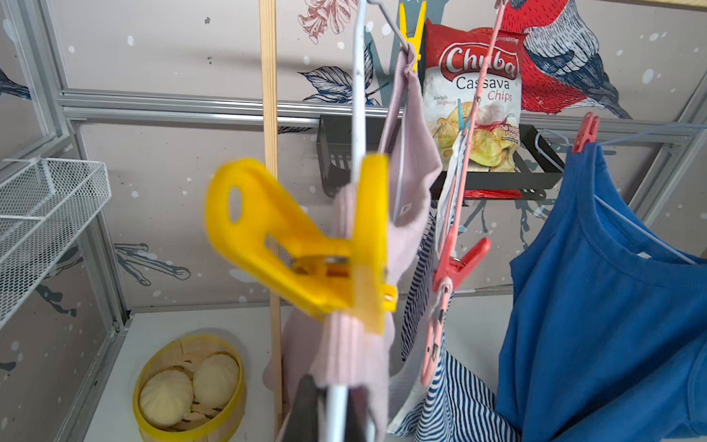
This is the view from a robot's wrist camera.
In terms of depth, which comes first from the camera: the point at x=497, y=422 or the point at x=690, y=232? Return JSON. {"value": "point at x=497, y=422"}
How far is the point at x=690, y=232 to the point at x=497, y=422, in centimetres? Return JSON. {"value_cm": 60.7}
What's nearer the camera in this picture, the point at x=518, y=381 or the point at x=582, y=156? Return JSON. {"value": "point at x=582, y=156"}
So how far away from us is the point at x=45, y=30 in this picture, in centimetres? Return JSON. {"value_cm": 38.5}
